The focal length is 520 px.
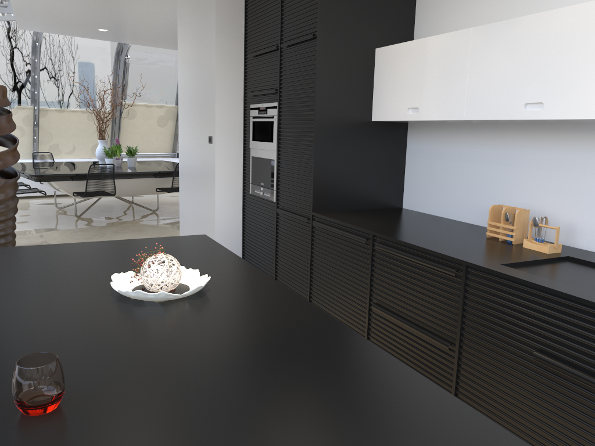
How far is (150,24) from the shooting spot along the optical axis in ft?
24.6

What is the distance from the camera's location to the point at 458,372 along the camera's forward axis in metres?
2.49

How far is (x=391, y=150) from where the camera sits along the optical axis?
3.95 m

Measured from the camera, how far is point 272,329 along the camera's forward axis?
150 cm

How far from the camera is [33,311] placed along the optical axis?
1591 millimetres

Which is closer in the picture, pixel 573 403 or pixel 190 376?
pixel 190 376

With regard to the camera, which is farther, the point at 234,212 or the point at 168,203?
the point at 168,203

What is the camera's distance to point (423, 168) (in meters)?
3.85

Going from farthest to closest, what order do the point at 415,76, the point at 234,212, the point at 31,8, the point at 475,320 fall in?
the point at 31,8
the point at 234,212
the point at 415,76
the point at 475,320

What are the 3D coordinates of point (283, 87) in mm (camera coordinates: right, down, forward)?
(-108, -1070, 4063)

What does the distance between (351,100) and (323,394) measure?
289 cm

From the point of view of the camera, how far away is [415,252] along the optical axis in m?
2.73

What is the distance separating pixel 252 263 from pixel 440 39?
2.64 meters

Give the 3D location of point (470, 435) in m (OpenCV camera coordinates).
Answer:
(0.34, 0.41, 1.00)

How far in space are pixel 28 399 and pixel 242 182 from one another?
4024 mm

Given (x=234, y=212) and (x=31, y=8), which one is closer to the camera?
(x=234, y=212)

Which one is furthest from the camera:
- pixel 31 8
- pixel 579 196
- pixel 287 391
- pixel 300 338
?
pixel 31 8

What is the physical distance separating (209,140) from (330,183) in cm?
166

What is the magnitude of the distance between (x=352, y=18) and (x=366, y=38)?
17cm

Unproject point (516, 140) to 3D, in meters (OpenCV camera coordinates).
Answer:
(1.31, -0.49, 3.09)

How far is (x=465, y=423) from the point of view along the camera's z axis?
104 centimetres

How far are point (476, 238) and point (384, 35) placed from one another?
171 centimetres

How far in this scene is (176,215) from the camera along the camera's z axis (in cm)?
849
